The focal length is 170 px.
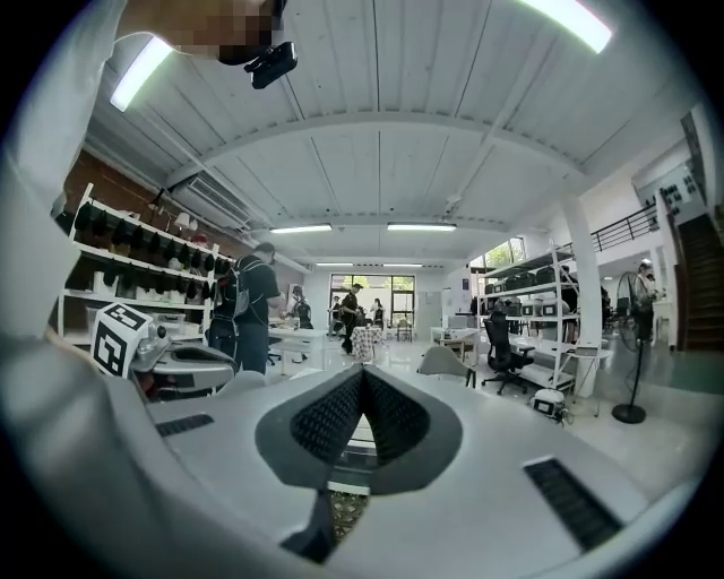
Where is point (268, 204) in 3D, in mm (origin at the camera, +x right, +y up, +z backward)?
(-1817, 1475, -2769)

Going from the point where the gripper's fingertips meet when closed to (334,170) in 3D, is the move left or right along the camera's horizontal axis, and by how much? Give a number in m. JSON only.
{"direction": "left", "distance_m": 0.423}

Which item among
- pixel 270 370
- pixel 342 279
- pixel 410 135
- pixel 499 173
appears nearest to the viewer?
pixel 410 135

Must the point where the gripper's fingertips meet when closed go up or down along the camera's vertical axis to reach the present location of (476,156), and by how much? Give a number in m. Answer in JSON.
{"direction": "up", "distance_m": 1.550}

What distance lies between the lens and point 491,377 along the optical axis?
234.1 cm

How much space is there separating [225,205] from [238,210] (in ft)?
0.886

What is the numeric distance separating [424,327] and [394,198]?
3743 mm

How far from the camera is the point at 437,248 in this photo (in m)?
4.600

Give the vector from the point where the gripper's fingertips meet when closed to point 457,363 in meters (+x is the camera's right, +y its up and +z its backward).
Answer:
(0.898, -0.733, -1.357)

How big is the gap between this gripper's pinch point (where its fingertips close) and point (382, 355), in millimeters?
4184

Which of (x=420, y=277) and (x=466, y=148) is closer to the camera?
(x=466, y=148)

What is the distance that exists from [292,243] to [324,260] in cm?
103.0

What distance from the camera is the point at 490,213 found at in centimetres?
269.2

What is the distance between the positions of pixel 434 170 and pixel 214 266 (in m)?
3.558

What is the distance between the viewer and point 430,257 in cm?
477.5

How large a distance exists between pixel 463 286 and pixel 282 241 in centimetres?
557.7

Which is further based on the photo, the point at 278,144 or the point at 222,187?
the point at 222,187

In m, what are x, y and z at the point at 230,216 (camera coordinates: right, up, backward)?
(-2.518, 1.235, -2.557)

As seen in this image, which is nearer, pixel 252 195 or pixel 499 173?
pixel 499 173

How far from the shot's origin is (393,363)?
3.462m

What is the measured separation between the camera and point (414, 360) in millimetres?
3606

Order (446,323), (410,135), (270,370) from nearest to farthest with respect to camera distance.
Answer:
(410,135) → (270,370) → (446,323)

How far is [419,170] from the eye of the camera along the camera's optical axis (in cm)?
195.5

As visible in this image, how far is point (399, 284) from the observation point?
4930 millimetres

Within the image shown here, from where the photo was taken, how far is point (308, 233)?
3.955 metres

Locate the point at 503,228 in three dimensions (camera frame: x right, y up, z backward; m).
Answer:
(2.896, 1.141, -2.938)

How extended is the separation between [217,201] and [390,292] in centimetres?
450.9
